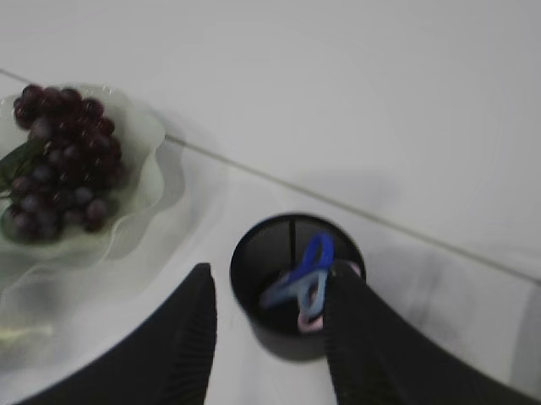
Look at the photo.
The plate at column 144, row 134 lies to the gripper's left.
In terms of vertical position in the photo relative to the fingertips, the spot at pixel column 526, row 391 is further down.
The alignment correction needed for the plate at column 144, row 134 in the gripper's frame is 4.5 inches left and 1.9 inches down.
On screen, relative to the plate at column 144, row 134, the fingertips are lower.
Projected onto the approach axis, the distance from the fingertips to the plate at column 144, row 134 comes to 11.5 inches.
